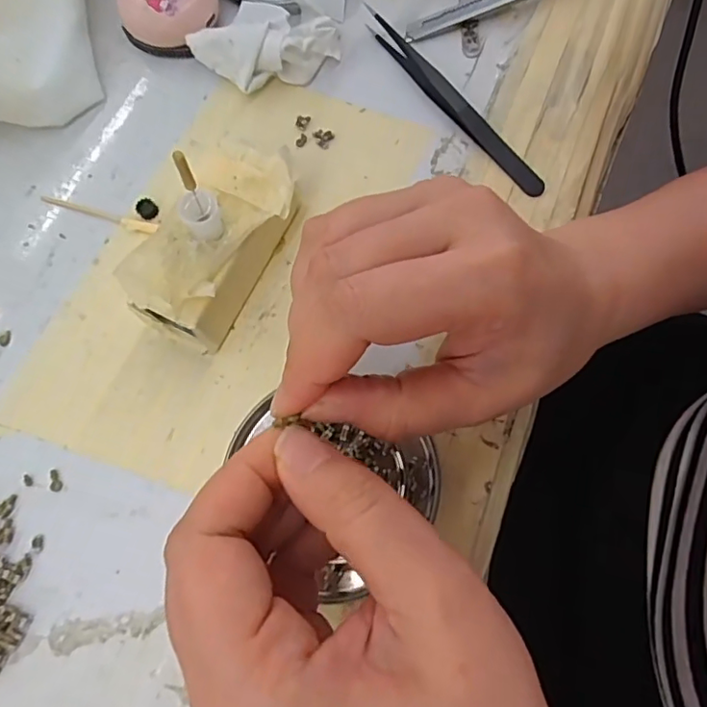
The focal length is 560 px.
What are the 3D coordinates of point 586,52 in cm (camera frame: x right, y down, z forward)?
(12.1, -15.7, 26.4)

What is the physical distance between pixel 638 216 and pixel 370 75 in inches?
5.98

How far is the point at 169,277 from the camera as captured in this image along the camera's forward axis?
0.213m

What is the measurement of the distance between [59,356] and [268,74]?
0.164m

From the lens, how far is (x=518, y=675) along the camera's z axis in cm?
14.0

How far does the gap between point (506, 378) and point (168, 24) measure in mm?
241

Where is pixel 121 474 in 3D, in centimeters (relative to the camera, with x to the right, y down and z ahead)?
(-8.9, 4.5, 23.3)

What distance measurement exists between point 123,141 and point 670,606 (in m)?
0.349

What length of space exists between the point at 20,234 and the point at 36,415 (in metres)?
0.085

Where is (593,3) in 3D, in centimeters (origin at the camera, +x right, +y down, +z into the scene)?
(13.0, -18.9, 27.1)

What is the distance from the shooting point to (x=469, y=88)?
0.273 m

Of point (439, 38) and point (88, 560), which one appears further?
point (439, 38)

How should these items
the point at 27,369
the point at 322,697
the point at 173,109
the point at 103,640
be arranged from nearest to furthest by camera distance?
1. the point at 322,697
2. the point at 103,640
3. the point at 27,369
4. the point at 173,109

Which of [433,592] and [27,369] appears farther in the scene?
[27,369]

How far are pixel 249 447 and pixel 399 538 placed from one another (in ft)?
0.156

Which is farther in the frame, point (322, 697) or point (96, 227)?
point (96, 227)

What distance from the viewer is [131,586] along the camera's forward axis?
222 millimetres

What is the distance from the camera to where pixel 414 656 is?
134 millimetres

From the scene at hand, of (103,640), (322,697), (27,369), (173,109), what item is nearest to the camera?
(322,697)

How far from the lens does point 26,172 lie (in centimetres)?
26.9

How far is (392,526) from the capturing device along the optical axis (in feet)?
0.465

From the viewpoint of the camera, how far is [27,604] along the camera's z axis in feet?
0.726

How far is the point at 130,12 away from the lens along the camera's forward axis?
269 millimetres
